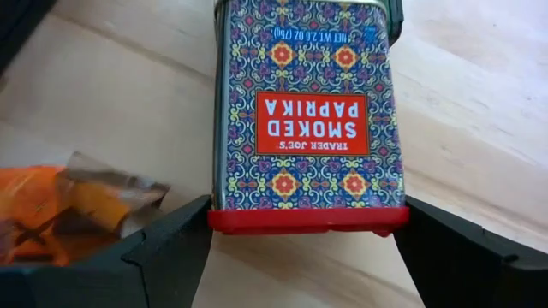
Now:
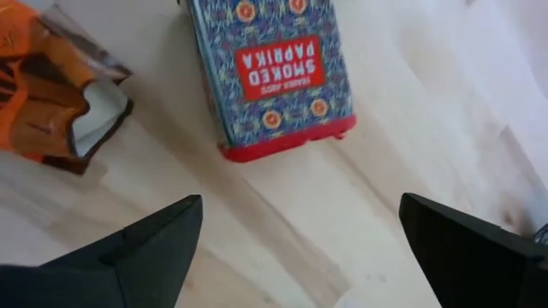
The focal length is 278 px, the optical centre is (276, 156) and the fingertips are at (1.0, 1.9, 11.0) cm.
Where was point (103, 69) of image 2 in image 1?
[137, 196]
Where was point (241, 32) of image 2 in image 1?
[270, 73]
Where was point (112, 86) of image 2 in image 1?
[152, 211]
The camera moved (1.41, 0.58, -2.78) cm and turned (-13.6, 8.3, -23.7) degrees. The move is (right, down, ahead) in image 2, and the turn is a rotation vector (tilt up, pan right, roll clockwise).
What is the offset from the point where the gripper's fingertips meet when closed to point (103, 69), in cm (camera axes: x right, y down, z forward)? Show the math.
In image 1: (137, 196)
Lens distortion: small, but there's too little parallax to triangulate reliably
Depth ≈ 10.8 cm
Right of the camera = (x − centre x) × depth ÷ focal length = (103 − 276) × 10.8 ÷ 278 = -6.7 cm
Down from the camera = (y − centre y) × depth ÷ focal length = (69 − 156) × 10.8 ÷ 278 = -3.4 cm
Offset = (right, down, depth) − fingertips = (-6.7, -3.4, 10.8) − (1.0, 1.9, 11.0) = (-7.7, -5.3, -0.2) cm
Between the fingers? no
